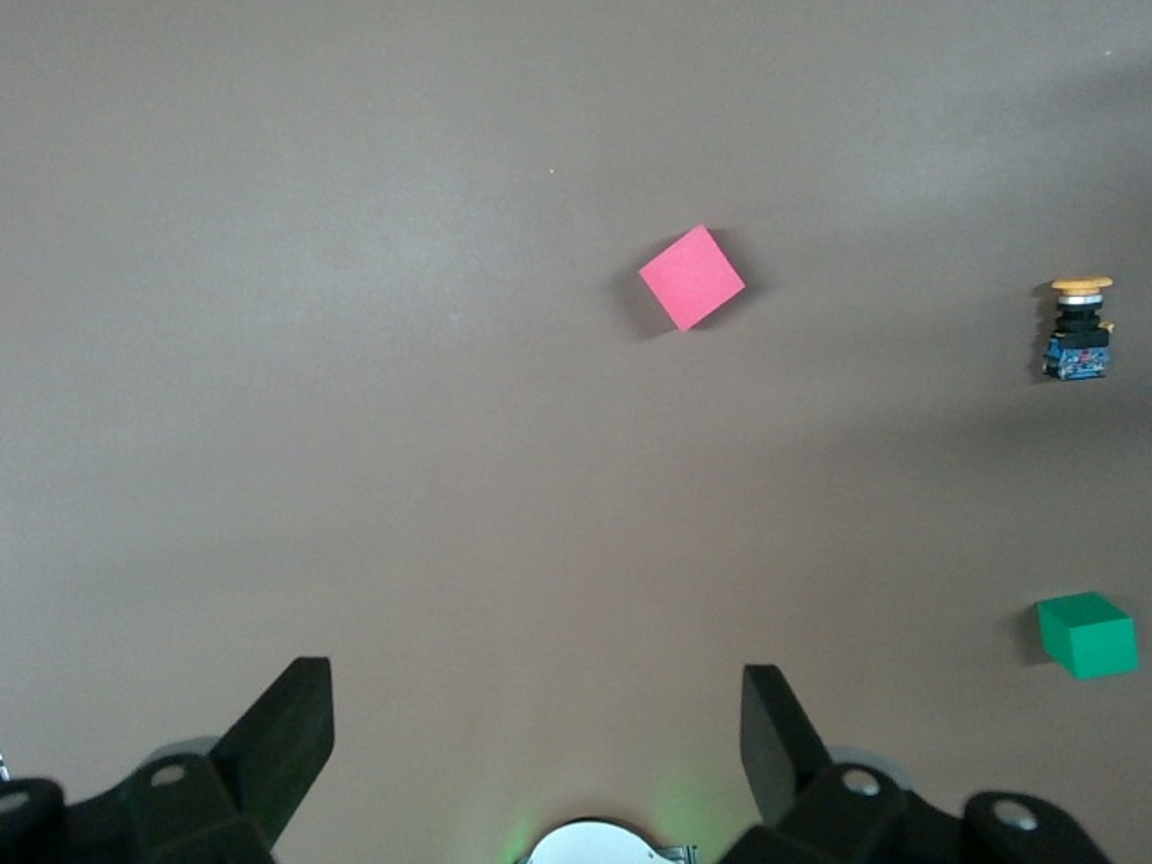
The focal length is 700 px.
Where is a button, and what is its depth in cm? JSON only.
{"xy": [1079, 328], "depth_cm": 54.8}
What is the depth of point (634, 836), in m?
0.706
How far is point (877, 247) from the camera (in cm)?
57.2
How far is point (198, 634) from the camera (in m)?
0.716
